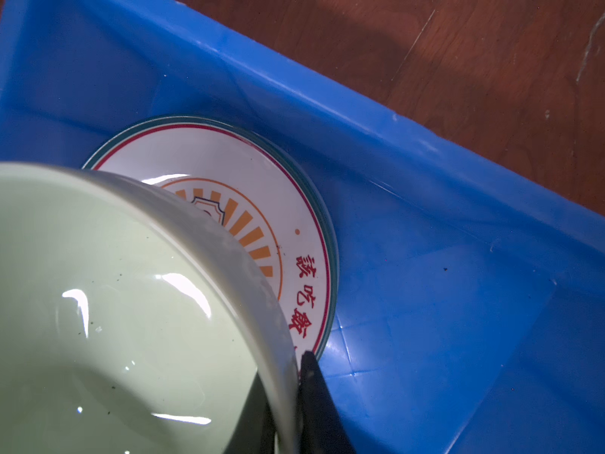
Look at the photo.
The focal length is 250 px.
Q: Estimate depth: pixel (441, 94). Reply in plain English.
A: About 19 cm from the camera.
Q: Is pixel (166, 402) further back in the scene than pixel (245, 137)?
A: no
Q: Camera-to-pixel (550, 216) range? Reply in plain English.
A: The camera is 10 cm from pixel (550, 216).
Q: Which is closer: pixel (475, 124), pixel (91, 223)? Reply in plain English.
A: That would be pixel (91, 223).
